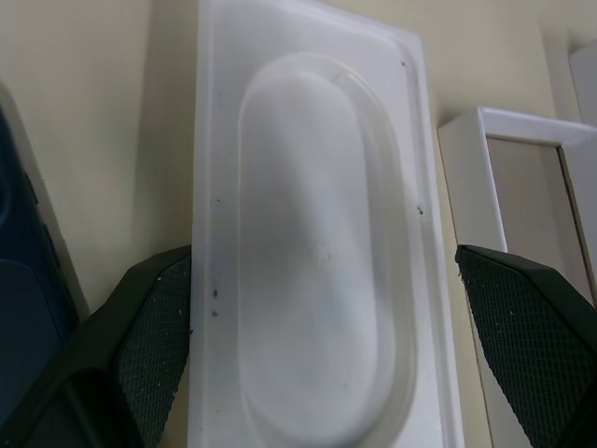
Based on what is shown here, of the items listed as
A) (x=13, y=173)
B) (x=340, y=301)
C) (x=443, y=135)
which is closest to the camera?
(x=13, y=173)

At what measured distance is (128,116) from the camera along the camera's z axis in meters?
0.095

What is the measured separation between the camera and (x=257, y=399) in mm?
91

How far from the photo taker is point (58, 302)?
0.080 m

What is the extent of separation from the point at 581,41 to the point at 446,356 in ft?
0.701

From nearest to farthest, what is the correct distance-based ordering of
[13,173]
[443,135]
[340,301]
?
[13,173] → [340,301] → [443,135]

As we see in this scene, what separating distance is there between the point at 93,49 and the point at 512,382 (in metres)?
0.127

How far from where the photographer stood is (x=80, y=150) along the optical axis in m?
0.089

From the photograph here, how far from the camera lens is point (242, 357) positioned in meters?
0.090

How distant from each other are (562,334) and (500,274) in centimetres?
2.0

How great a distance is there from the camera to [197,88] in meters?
0.098

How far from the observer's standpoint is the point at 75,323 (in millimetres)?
81

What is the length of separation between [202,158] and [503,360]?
8.4 centimetres

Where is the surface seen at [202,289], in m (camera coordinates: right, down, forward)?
(-0.022, 0.014, 0.084)

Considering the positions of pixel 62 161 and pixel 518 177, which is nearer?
pixel 62 161

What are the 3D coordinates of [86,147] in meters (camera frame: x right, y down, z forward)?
(-0.053, -0.020, 0.090)

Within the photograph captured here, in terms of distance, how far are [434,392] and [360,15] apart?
0.131 meters

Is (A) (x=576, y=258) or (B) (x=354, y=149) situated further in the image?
(A) (x=576, y=258)

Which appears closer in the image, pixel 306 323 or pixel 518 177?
pixel 306 323

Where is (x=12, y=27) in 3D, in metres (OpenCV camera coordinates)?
(-0.070, -0.048, 0.087)

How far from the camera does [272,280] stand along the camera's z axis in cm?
10.0

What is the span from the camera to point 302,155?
0.113 m

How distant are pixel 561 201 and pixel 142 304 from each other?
0.197 meters
